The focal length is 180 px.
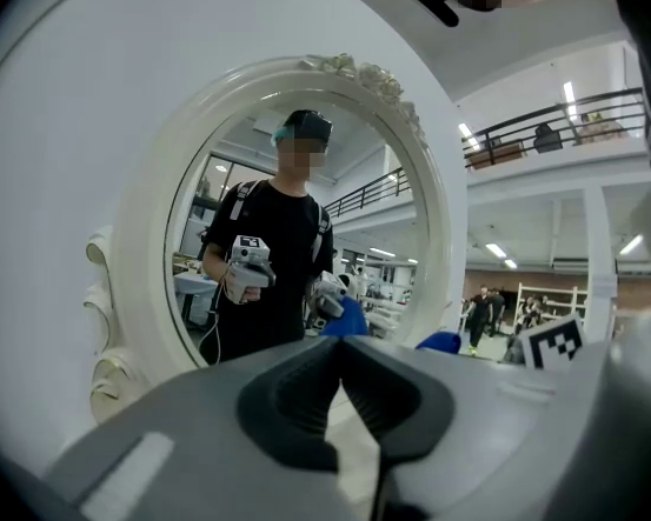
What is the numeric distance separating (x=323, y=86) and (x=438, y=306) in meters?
0.488

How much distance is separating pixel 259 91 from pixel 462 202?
0.626 meters

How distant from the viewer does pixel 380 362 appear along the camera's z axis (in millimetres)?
74

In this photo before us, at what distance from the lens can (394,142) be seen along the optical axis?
322mm

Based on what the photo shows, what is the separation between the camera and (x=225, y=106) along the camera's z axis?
16.1cm

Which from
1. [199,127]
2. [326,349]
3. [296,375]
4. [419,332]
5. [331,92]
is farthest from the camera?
[419,332]

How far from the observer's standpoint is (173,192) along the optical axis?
165mm

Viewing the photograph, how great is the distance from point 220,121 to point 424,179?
0.388 m

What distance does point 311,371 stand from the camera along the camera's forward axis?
82mm

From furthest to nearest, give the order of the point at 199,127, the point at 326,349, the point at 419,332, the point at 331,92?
1. the point at 419,332
2. the point at 331,92
3. the point at 199,127
4. the point at 326,349

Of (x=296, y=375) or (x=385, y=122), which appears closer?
(x=296, y=375)

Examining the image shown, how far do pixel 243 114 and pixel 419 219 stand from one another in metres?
0.395

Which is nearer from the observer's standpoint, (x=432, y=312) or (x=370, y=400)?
(x=370, y=400)

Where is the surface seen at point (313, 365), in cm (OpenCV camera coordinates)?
(-0.6, 5.3, 8.4)

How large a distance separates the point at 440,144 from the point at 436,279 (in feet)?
1.378

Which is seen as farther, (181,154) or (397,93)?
(397,93)

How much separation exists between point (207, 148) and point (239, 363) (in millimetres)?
252

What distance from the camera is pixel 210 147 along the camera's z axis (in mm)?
188

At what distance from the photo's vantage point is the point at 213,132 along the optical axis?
177mm

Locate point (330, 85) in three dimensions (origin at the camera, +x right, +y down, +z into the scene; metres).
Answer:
(0.004, -0.298, 0.224)

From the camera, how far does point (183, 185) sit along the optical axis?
0.575 ft

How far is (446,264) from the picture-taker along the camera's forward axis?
0.351 metres

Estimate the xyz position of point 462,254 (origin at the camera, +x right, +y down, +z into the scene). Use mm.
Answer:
(426, -14, 471)
